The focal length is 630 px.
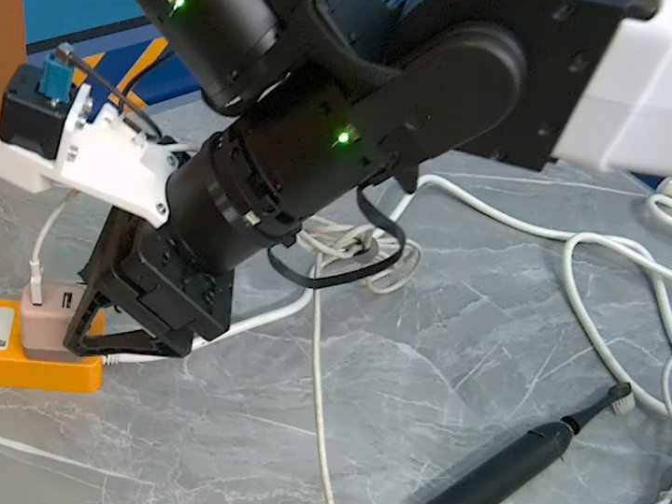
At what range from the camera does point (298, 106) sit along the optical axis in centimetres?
28.1

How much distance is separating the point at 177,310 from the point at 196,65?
11.0 centimetres

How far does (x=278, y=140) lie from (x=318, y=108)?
2.2cm

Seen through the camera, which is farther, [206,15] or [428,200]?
[428,200]

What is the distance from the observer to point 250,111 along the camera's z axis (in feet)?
0.964

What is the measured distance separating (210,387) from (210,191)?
187 mm

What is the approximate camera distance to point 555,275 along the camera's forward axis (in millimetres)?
638

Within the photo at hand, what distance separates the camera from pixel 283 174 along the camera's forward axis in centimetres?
28.8

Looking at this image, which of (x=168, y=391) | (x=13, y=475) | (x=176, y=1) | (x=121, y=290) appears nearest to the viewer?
(x=176, y=1)

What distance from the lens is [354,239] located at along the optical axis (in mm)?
582

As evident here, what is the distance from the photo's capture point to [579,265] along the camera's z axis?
655 millimetres

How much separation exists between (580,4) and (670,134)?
0.053m

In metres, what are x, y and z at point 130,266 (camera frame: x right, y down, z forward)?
(-0.099, 0.006, 0.289)

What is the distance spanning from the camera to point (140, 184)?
0.302 m

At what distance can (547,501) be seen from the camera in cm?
47.4

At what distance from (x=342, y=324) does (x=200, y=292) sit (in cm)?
22.1

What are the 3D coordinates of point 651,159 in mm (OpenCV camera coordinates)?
(102, -28, 259)

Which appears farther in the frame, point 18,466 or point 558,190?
point 558,190

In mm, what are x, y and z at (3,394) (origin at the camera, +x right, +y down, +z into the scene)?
(-224, 90, 381)

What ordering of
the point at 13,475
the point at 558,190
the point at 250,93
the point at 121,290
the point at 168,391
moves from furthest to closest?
the point at 558,190 > the point at 168,391 > the point at 13,475 > the point at 121,290 > the point at 250,93

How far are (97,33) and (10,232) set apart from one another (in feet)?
0.677

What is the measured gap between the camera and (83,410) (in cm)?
39.4
